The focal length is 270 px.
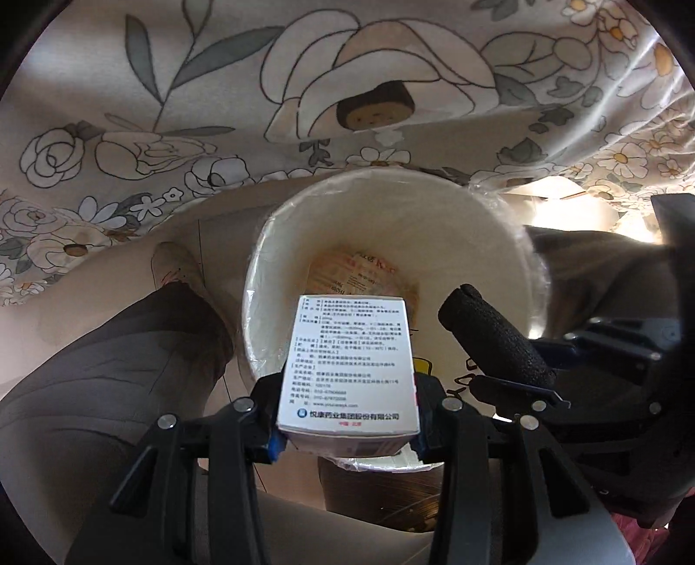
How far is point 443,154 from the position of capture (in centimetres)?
14.6

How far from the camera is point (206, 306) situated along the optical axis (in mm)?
337

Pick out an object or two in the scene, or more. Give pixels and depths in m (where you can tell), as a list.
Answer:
- white medicine box [352, 365]: 0.085 m
- floral cloth [173, 87]
- white paper bucket [434, 226]: 0.258 m

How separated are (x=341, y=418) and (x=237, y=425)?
0.102 ft

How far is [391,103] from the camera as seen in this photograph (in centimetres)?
7.7

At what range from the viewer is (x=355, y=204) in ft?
0.744

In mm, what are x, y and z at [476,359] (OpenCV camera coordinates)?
(72, 41, 138)

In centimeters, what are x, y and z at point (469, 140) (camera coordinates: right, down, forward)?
(6.5, -8.1, 11.9)

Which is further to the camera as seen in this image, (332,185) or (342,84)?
(332,185)

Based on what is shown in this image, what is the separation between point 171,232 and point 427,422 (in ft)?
1.644

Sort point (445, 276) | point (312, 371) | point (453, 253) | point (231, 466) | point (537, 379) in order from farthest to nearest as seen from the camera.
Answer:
point (445, 276)
point (453, 253)
point (537, 379)
point (312, 371)
point (231, 466)

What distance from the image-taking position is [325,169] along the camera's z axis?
0.175 m

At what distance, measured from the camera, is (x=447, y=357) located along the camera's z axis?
0.947ft

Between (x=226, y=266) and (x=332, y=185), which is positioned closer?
(x=332, y=185)

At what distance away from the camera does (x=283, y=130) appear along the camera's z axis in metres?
0.086

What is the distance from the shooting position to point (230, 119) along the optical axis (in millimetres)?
70

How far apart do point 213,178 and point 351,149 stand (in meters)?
0.091

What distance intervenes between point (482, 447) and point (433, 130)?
0.142 metres
